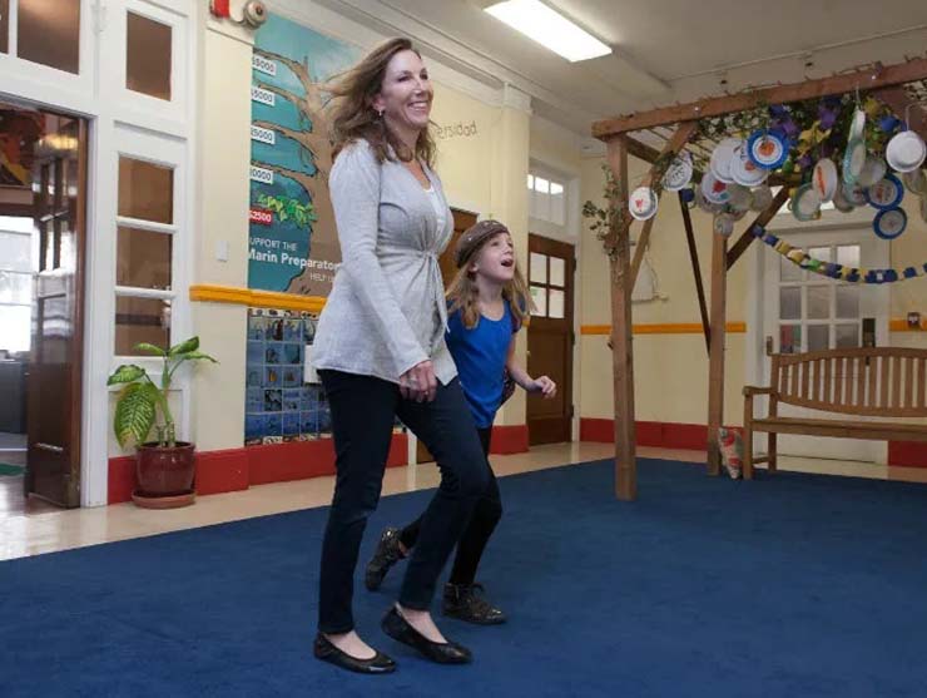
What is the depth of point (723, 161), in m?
4.457
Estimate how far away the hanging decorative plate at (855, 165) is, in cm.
393.2
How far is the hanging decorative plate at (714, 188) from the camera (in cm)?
475.0
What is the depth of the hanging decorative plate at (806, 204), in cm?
470.3
